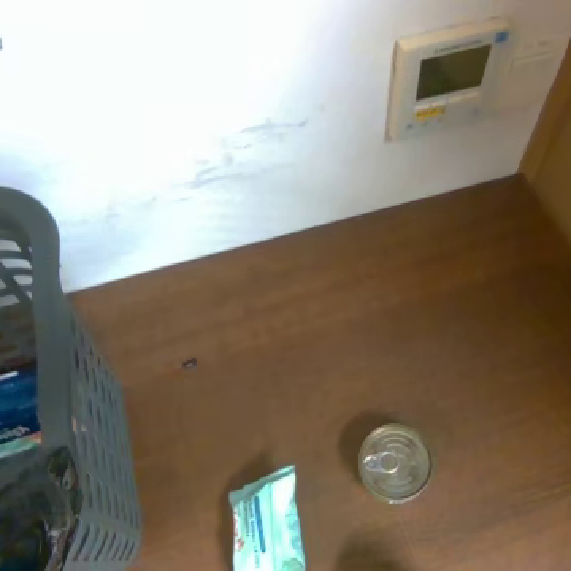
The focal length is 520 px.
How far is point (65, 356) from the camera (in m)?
0.313
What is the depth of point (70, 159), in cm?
49.3
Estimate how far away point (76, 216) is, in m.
0.557
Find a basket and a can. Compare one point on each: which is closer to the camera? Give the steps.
Basket: at (0, 286), depth ≈ 44.0 cm
Can: at (394, 462), depth ≈ 52.3 cm
Depths: 44.0 < 52.3
Closer: basket
